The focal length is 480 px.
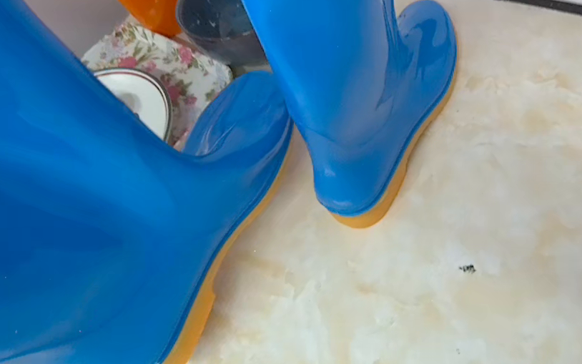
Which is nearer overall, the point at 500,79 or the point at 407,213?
the point at 407,213

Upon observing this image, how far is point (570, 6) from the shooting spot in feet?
1.596

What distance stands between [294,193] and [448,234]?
14.8cm

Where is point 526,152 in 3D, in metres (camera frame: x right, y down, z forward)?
(0.212, -0.025, 0.400)

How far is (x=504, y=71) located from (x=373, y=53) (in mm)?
232

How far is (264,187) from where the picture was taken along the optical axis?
0.387m

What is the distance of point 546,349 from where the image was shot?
12.90 inches

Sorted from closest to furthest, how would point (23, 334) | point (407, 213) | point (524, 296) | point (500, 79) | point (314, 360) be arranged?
point (23, 334)
point (524, 296)
point (314, 360)
point (407, 213)
point (500, 79)

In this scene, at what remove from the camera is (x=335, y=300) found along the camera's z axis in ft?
1.309

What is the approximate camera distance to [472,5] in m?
0.506

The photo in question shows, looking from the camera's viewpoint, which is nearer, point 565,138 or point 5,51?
point 5,51

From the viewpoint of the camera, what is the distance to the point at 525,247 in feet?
1.195

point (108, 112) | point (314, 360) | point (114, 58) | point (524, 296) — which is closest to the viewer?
point (108, 112)

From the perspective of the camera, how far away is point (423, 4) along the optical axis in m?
0.466

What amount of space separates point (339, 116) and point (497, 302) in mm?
187

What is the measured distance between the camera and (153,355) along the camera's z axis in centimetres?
33.6

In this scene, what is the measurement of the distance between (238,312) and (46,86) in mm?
236

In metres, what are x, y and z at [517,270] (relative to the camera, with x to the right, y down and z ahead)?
(0.179, 0.065, 0.359)

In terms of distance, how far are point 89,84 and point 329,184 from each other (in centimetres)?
17.4

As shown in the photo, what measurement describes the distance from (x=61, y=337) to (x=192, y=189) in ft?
0.334

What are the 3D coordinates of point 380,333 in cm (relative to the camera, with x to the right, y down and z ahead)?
(7.1, 10.7, 37.4)

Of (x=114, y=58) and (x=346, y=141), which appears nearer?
(x=346, y=141)

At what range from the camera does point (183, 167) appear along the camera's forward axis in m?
0.324
